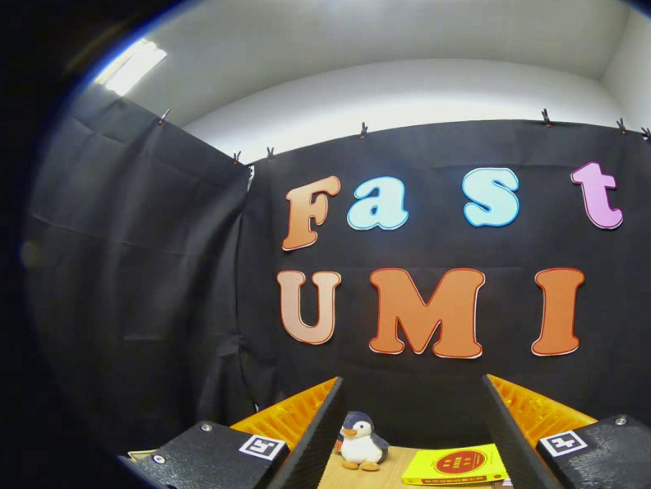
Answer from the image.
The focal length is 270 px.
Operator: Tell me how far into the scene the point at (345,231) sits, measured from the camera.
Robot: roughly 101.2 cm
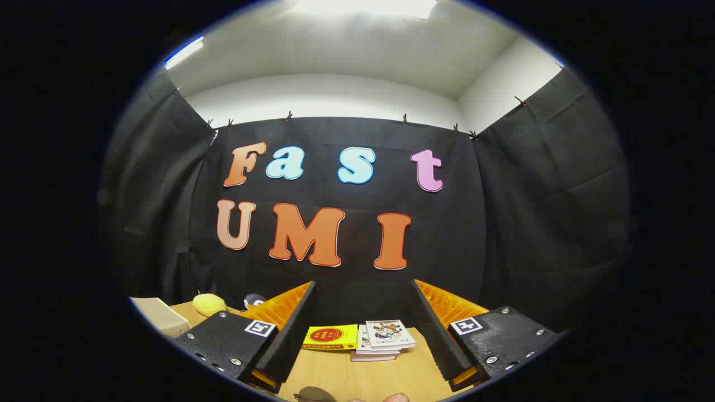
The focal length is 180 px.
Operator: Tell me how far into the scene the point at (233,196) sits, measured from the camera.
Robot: roughly 88.6 cm
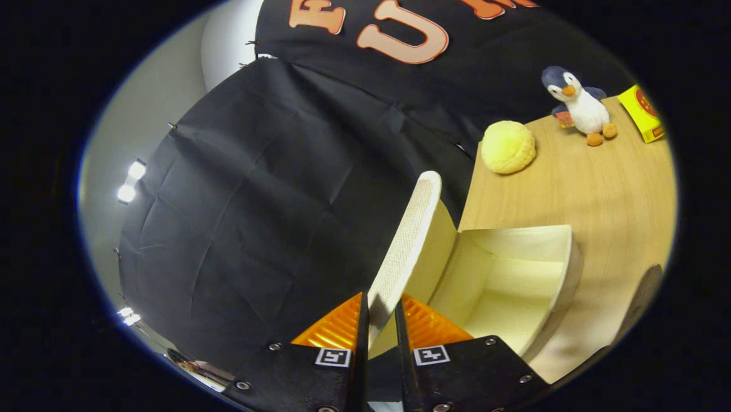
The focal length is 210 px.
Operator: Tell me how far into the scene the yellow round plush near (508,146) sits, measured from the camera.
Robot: roughly 39.2 cm
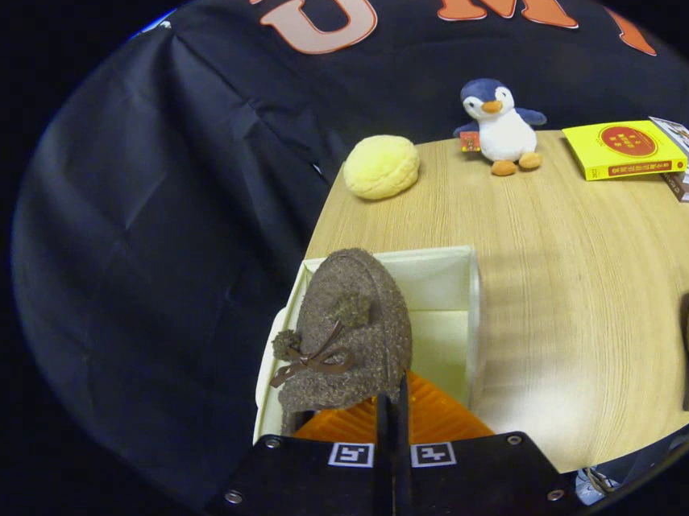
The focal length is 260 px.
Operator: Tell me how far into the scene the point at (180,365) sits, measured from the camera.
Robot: roughly 56.0 cm
